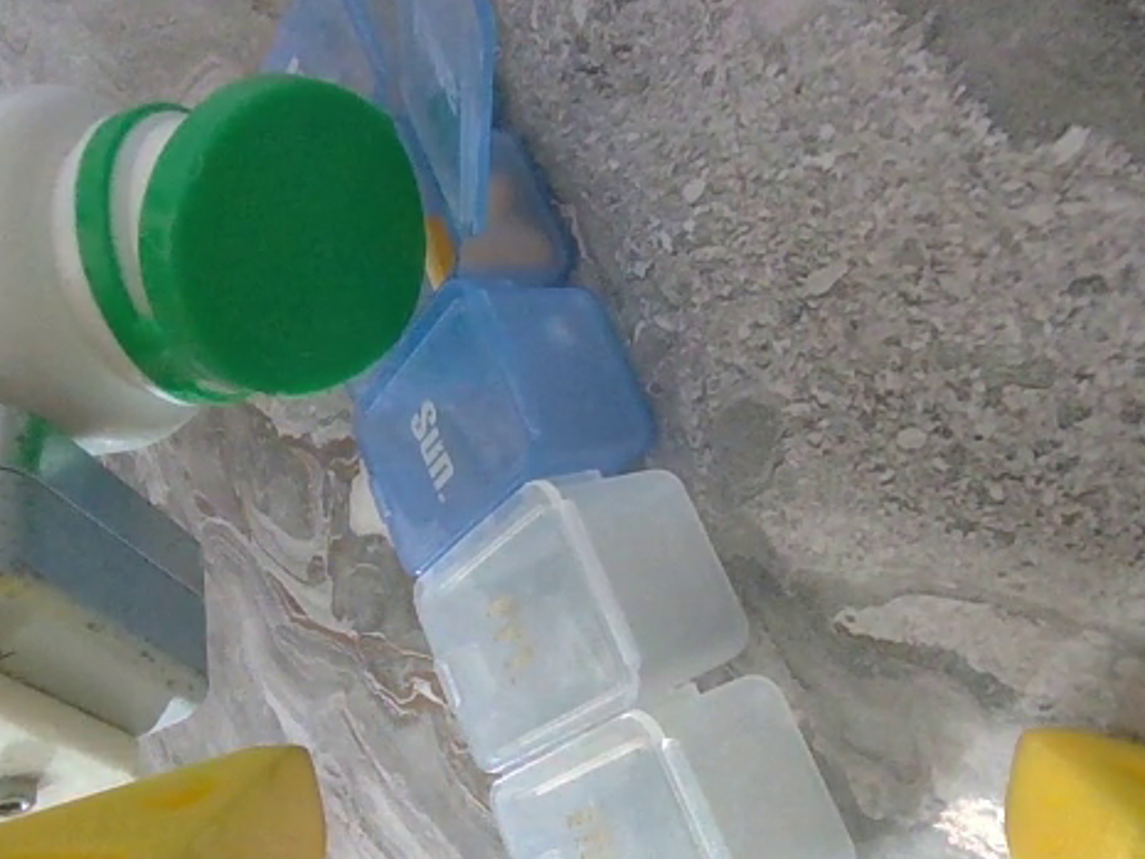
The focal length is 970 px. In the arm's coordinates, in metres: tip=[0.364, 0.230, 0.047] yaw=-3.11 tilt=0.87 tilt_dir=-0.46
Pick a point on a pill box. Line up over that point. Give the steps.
Pill box: at (565, 591)
Going straight down, the gripper lands at: (843, 702)
Error right in the image ~ -0.023 m
Error up in the image ~ 0.014 m
Image right, in the arm's axes = (cos(yaw), sin(yaw)) = (cos(-3.11), sin(-3.11)) = (-1.000, -0.032)
Image up, in the arm's axes = (-sin(yaw), cos(yaw)) = (0.032, -1.000)
Move = error right * image right + error up * image up = -0.023 * (-1.000, -0.032) + 0.014 * (0.032, -1.000) = (0.023, -0.013) m
Goal = tip + move = (0.364, 0.230) + (0.023, -0.013) = (0.387, 0.217) m
Length of the move = sqrt(0.023**2 + (-0.013)**2) = 0.026 m
Lined up to begin with (within 0.02 m)? 0.026 >= 0.02, so no
